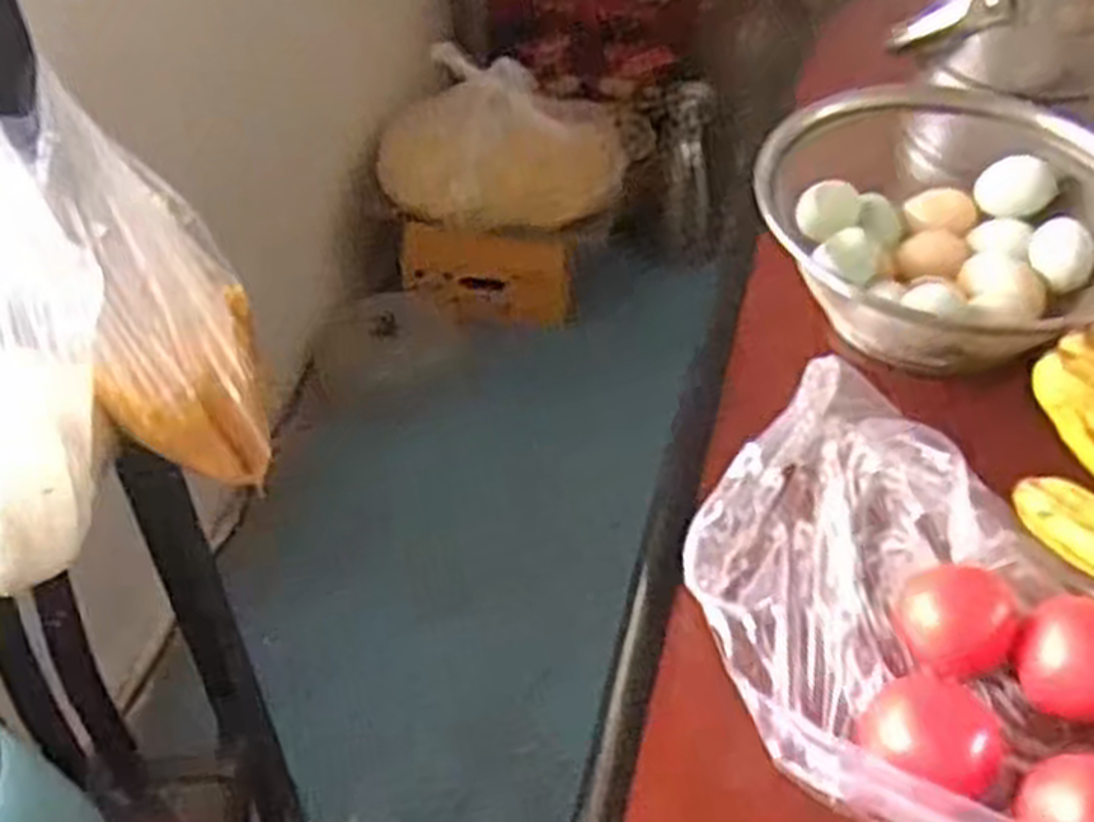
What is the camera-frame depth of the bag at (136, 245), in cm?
59.8
